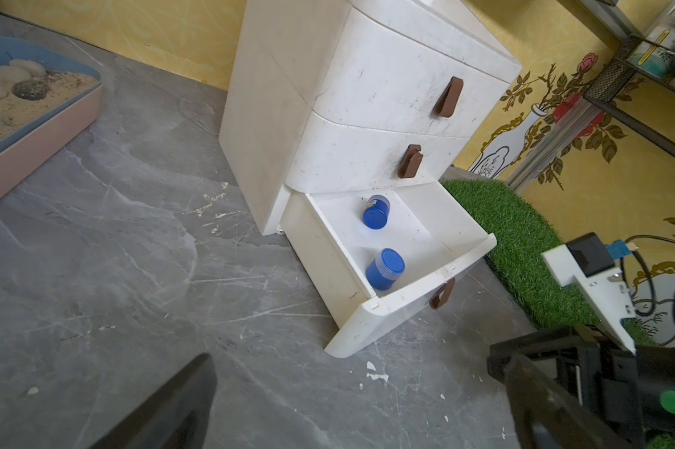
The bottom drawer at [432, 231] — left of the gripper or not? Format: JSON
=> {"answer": false}
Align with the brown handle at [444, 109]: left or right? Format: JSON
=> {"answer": "right"}
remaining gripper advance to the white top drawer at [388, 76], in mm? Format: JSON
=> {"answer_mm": 193}
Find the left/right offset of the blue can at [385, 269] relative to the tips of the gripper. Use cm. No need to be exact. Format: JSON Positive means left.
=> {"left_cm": -3}
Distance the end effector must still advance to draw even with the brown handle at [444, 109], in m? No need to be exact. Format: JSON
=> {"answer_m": 0.24}
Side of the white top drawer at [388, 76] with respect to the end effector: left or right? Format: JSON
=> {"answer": "right"}
